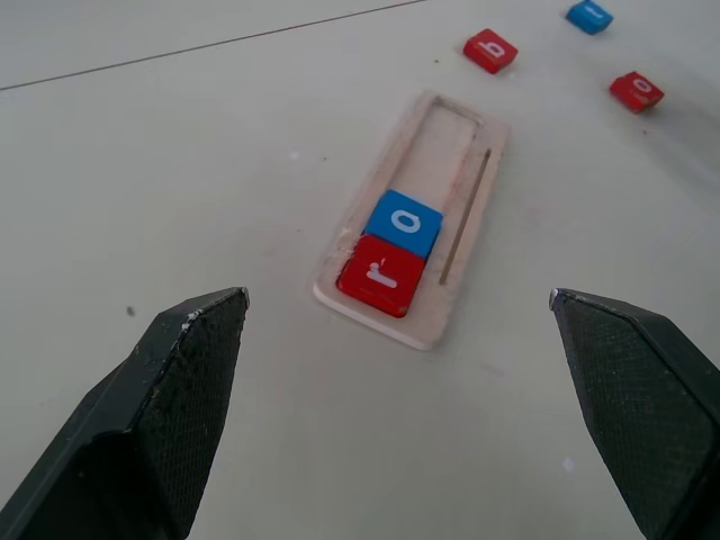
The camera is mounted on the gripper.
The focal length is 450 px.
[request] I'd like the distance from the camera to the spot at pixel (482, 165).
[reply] It's roughly 24.7 centimeters from the lens.
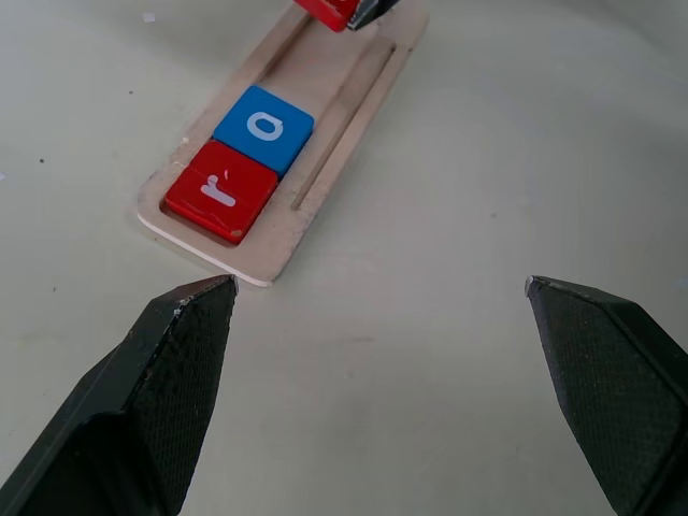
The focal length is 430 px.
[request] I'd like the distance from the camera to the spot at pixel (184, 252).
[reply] It's roughly 14.9 centimeters from the lens.
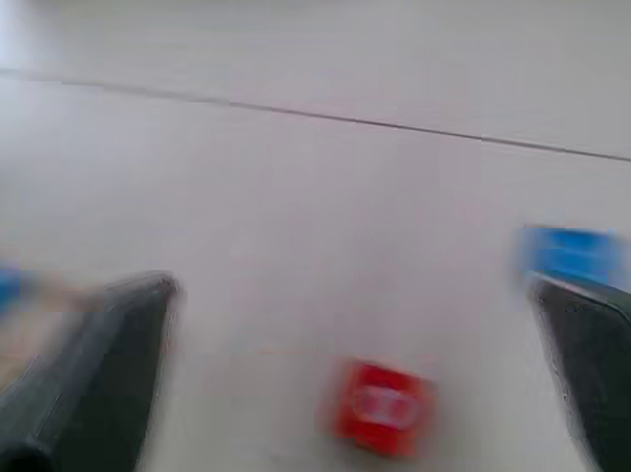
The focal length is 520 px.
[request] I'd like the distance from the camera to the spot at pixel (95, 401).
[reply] It's roughly 6.3 centimeters from the lens.
